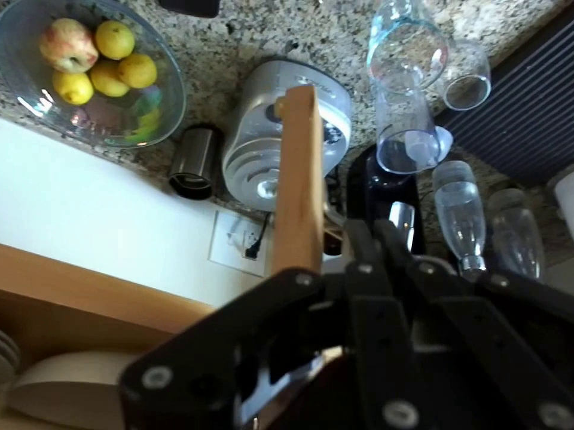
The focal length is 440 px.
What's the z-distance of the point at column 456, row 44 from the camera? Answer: 71.8 centimeters
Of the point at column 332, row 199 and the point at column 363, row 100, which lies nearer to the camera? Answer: the point at column 363, row 100
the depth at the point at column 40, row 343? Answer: 42.1 centimeters
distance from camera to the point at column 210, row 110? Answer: 86.8 centimeters
